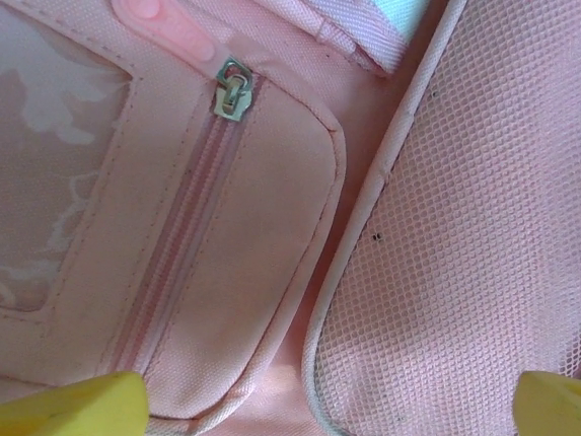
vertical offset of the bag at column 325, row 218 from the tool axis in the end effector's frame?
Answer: 1 inch up
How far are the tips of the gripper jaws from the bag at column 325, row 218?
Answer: 2 inches
